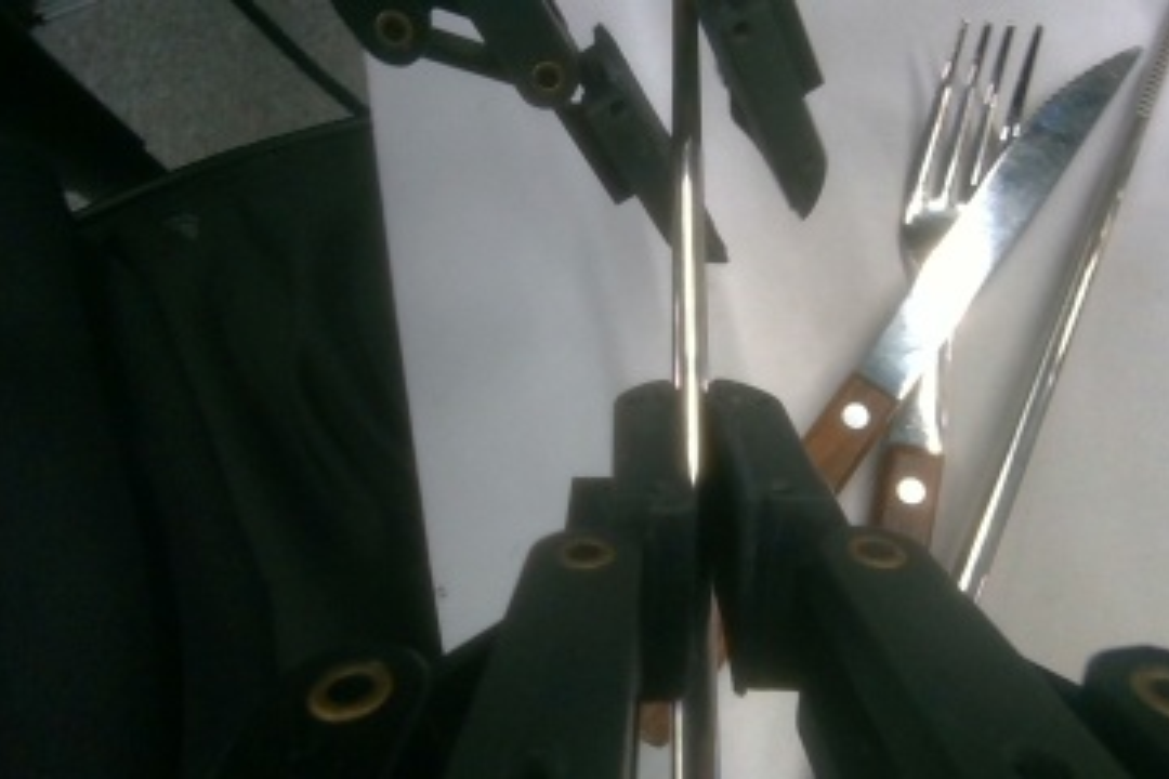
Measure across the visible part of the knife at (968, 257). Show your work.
True size ≈ 1.3 cm
Edges: (943, 240), (989, 272)
Apparent size = √((989 − 943)² + (272 − 240)²) = 56 px
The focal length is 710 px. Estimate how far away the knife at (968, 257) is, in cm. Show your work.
Depth = focal length × true size / apparent size = 710 × 1.3 / 56 = 16.5 cm
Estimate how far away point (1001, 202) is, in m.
0.172
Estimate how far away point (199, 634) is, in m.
0.230
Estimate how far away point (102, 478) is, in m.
0.230
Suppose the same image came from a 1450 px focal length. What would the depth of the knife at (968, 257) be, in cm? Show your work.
Depth = focal length × true size / apparent size = 1450 × 1.3 / 56 = 33.7 cm
